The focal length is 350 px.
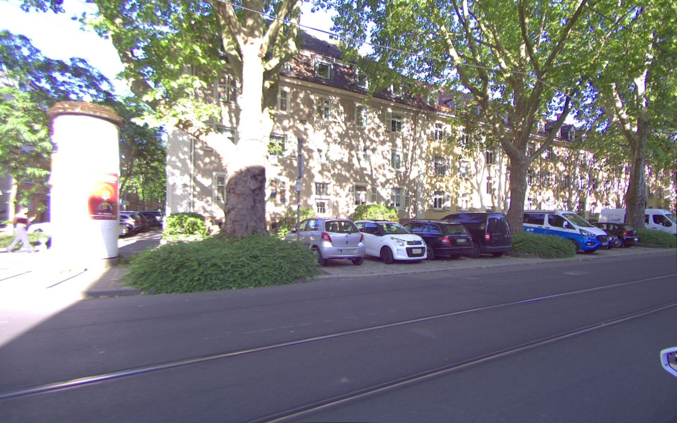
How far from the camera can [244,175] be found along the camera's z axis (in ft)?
32.5

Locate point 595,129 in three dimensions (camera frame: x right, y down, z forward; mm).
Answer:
(22523, -7215, 30743)

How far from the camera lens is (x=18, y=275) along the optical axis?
7.75 meters

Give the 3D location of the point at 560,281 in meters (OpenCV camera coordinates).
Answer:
(5.28, 1.57, 8.36)

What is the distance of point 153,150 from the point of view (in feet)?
113

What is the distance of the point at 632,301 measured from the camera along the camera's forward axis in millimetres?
6399

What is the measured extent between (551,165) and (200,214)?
38145 millimetres

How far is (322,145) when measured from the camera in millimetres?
24510

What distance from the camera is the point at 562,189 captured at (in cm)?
4104

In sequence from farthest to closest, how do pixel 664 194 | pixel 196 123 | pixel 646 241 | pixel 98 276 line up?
pixel 664 194 > pixel 646 241 > pixel 196 123 > pixel 98 276

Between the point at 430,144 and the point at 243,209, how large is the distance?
2353 centimetres

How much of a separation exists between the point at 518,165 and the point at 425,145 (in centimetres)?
1378

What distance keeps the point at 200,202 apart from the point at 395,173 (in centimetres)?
1487

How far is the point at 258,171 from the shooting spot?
10.1m

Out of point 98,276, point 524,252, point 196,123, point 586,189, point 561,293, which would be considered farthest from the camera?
point 586,189

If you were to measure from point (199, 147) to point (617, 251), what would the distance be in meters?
22.8

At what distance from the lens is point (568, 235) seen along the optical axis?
16936 millimetres

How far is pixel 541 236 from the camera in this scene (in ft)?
50.1

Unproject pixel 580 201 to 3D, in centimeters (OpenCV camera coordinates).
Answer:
(2965, -155, 4301)

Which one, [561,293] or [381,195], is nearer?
[561,293]

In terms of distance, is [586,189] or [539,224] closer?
[539,224]

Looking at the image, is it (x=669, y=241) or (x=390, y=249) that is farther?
(x=669, y=241)

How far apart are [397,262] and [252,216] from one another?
4894 millimetres
